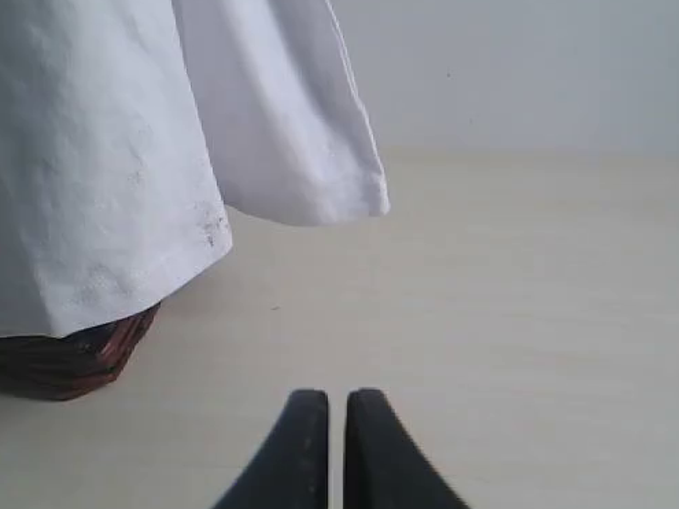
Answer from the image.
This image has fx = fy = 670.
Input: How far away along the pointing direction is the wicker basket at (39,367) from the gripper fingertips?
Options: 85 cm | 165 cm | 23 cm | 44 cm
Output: 23 cm
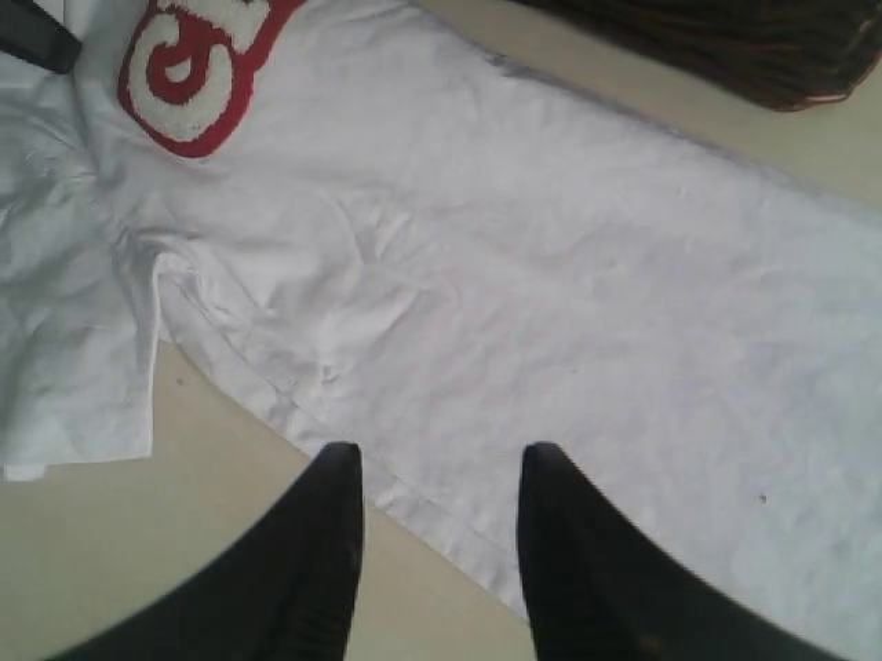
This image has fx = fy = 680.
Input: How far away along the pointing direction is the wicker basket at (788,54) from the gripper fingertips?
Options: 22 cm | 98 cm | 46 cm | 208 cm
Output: 22 cm
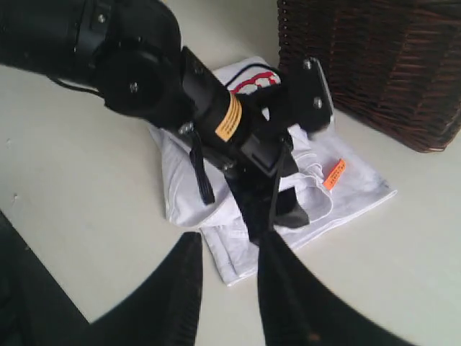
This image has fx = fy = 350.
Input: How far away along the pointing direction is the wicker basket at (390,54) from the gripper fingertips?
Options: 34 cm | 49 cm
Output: 34 cm
